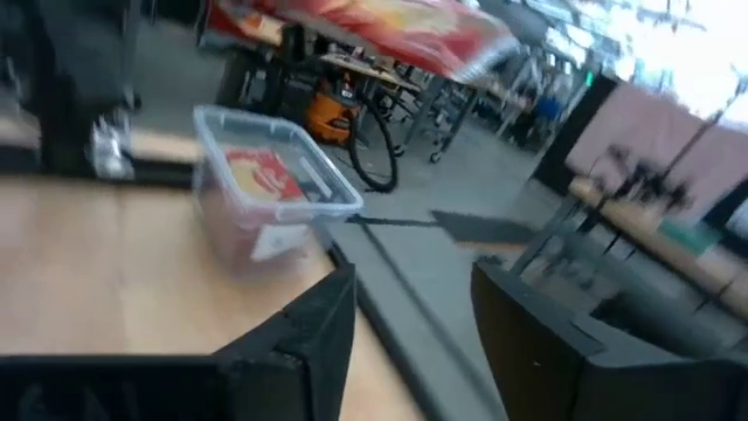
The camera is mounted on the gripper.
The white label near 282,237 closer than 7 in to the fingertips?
nope
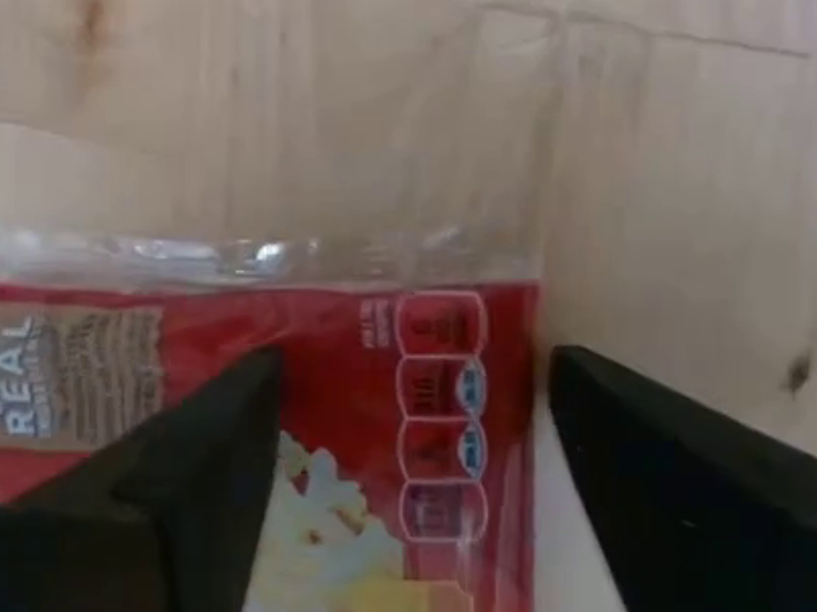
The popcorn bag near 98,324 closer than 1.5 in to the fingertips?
nope
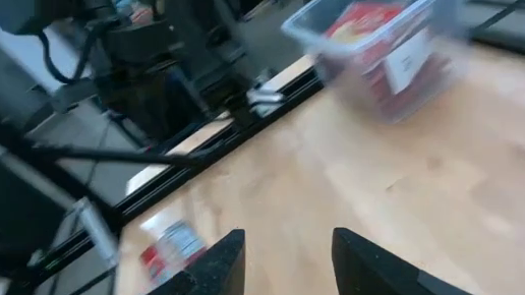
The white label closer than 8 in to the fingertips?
nope
